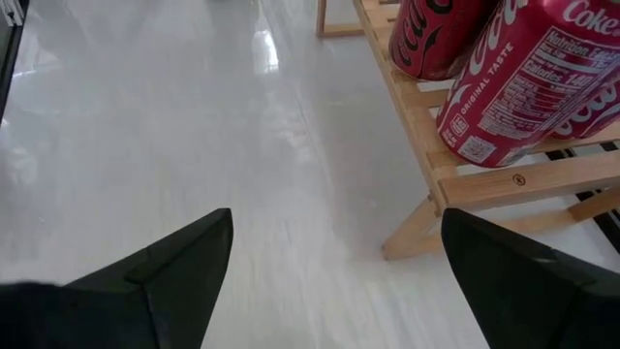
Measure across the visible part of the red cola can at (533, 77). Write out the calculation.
Physical span ≈ 5.9 cm
Opposite edges: (478, 42), (579, 106)
Apparent span = √((579 - 478)² + (106 - 42)²) = 120 px
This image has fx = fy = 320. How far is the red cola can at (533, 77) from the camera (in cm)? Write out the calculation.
Depth = focal length × physical span / apparent span = 320 × 5.9 / 120 = 15.7 cm
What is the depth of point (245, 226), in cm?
37.4
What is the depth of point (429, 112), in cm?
24.8
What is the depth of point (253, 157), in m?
0.420
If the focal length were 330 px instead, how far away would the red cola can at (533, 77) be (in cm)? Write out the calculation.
Depth = focal length × physical span / apparent span = 330 × 5.9 / 120 = 16.2 cm
